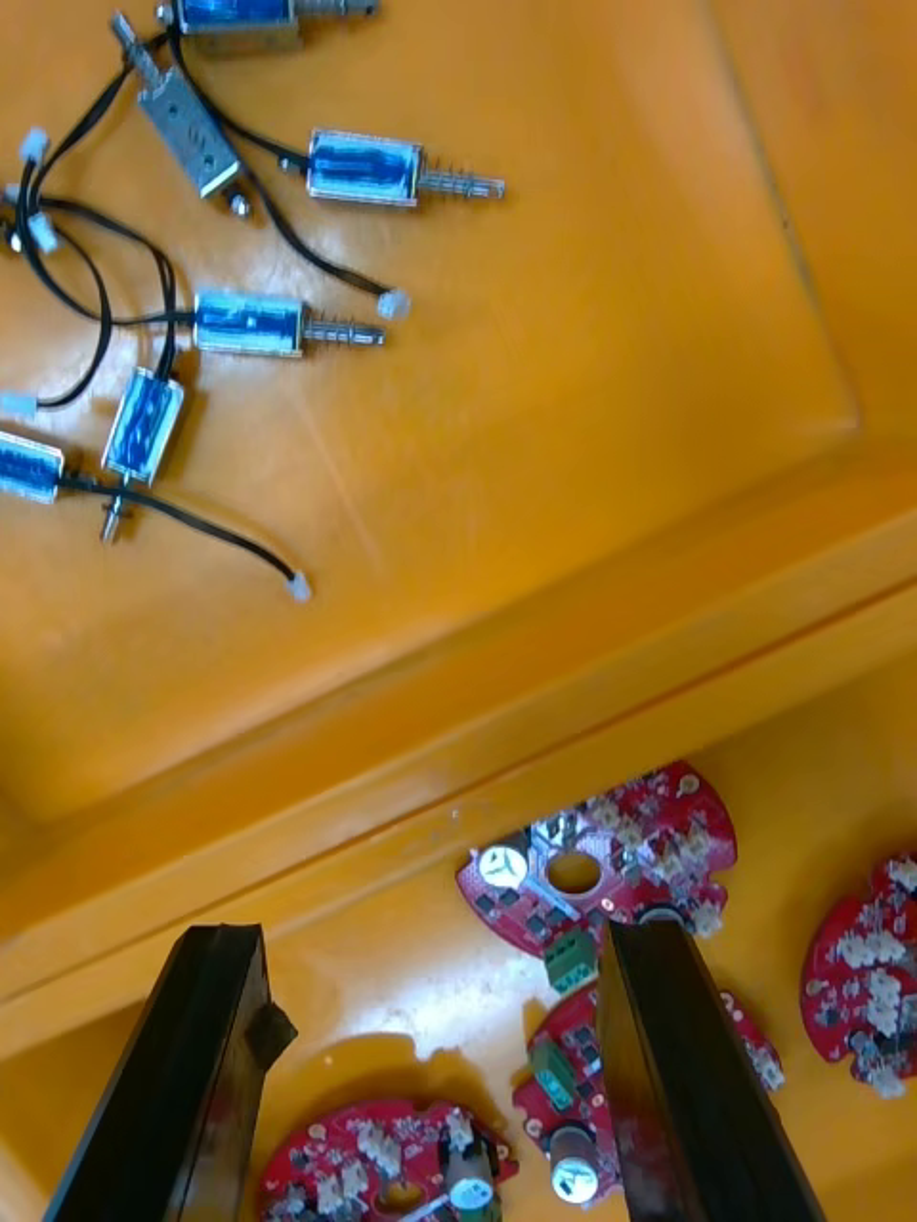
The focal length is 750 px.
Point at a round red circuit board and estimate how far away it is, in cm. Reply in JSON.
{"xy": [667, 837], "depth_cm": 24.1}
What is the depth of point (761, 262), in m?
0.219
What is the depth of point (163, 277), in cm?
21.0
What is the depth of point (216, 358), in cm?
22.2
